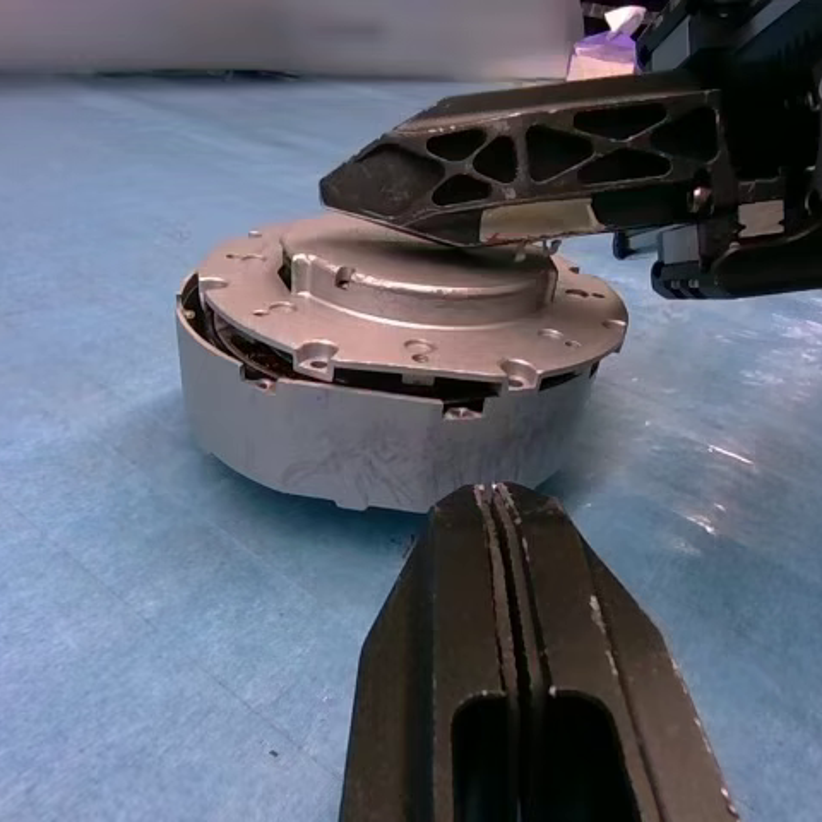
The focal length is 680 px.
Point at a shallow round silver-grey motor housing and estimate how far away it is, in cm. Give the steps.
Position in the image: (370, 367)
Edge pixels: (179, 334), (584, 401)
Span in the image = √((584 − 179)² + (401 − 334)²) = 411 px
Real span ≈ 8.2 cm
Distance from the camera = focal length × real span ÷ span in the image = 680 × 8.2 ÷ 411 = 13.6 cm
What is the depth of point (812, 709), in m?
0.125
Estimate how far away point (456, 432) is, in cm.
12.5
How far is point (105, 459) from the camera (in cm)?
15.8
